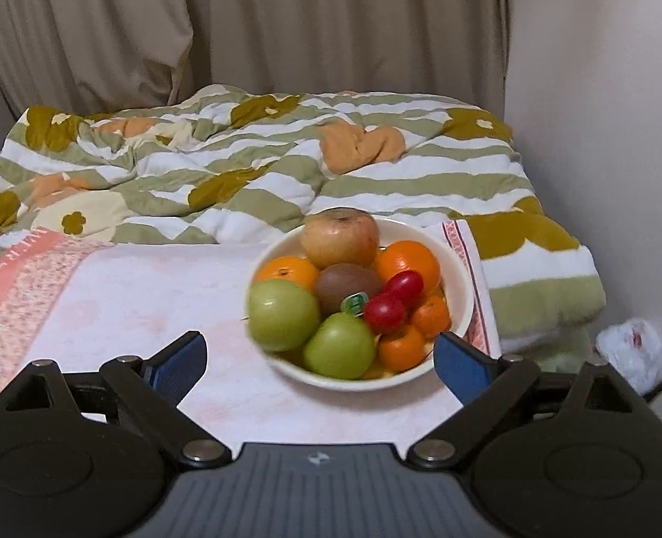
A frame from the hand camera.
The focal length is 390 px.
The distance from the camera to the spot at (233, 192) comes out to 80.2 centimeters.
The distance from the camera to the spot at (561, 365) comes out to 54.9 centimeters.
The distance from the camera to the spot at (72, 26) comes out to 104.1 centimeters.
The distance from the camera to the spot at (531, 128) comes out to 103.4 centimeters.
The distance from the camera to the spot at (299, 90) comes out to 140.0 centimeters.
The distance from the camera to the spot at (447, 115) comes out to 103.2 centimeters.
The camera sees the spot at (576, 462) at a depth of 4.9 centimeters.
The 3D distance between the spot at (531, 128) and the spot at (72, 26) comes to 166.6 centimeters.
